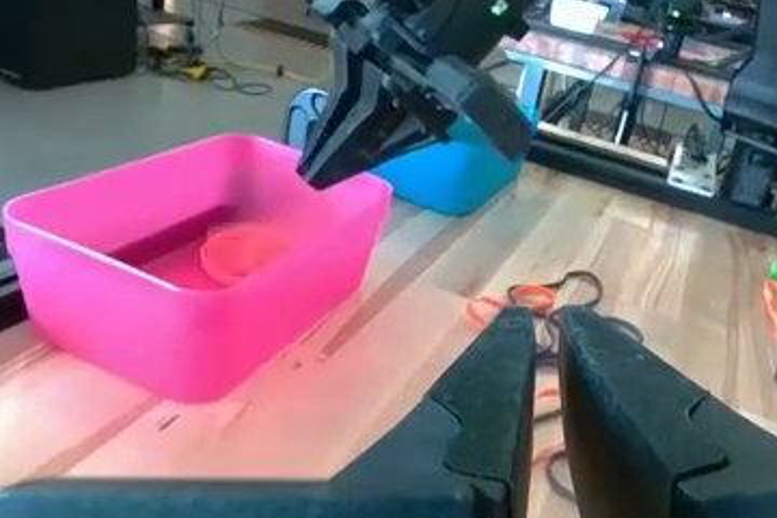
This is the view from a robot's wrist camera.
Operator: Move the pink basket seen at (130, 307), not the camera: which way, horizontally, gets it centred in the image?
a) right
b) left
Robot: a
Operator: Does the pink basket seen at (130, 307) have a width above 6 inches?
a) Yes
b) No
Robot: a
